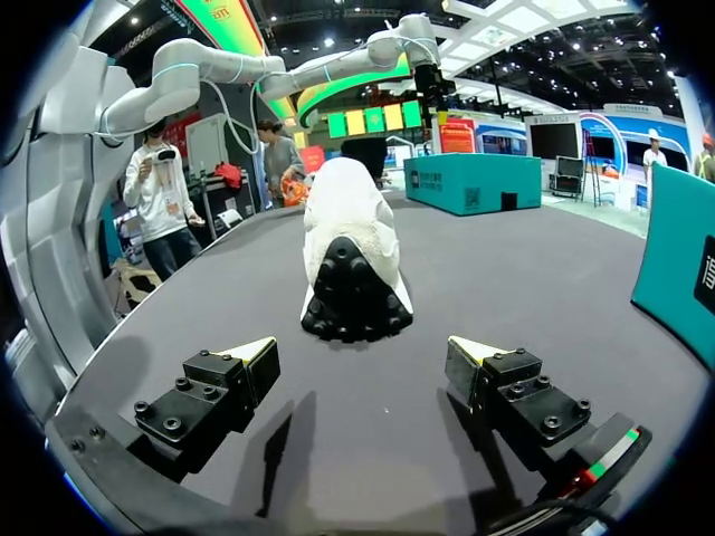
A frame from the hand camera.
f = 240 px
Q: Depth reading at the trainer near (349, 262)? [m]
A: 0.142 meters.
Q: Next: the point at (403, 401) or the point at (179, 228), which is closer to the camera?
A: The point at (403, 401) is closest.
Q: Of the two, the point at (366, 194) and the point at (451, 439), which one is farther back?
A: The point at (366, 194) is further away.
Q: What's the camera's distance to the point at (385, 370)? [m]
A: 0.139 meters from the camera.
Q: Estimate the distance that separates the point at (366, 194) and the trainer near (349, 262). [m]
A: It's about 0.049 meters.
